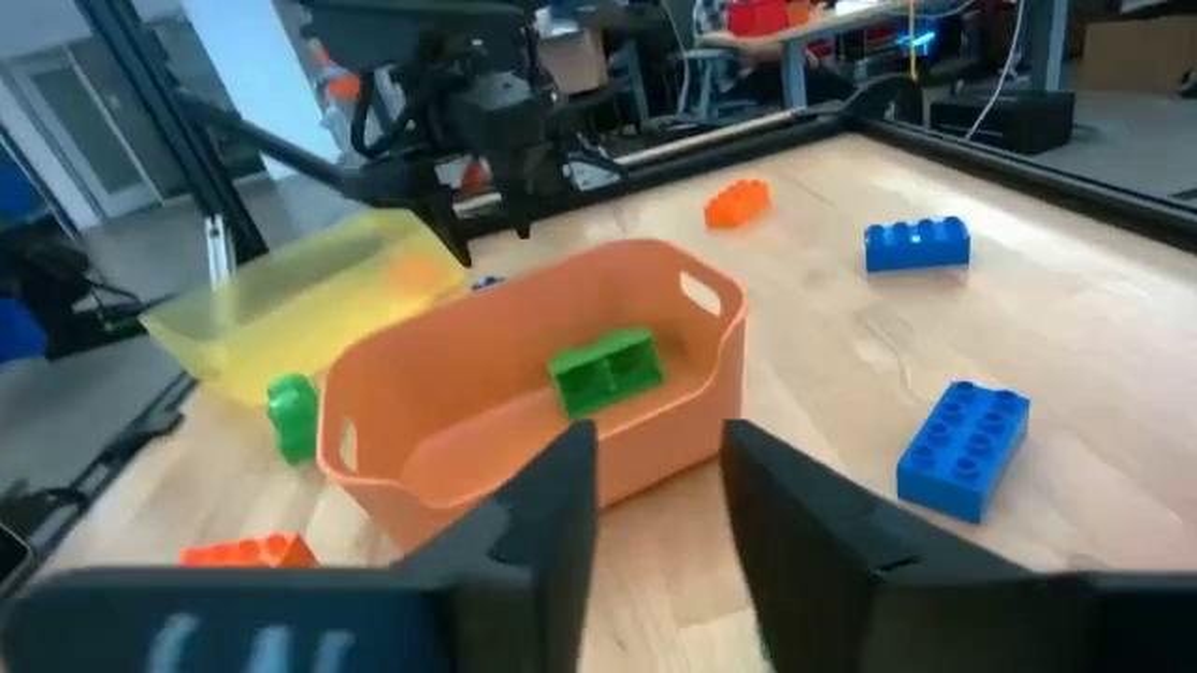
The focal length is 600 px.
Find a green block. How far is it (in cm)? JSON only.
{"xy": [601, 372], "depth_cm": 35.2}
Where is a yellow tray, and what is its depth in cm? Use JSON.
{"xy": [251, 329], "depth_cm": 46.1}
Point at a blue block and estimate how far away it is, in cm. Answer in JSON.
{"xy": [962, 449], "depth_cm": 24.7}
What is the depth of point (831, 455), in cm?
28.6
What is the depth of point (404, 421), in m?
0.35
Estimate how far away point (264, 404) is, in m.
0.48
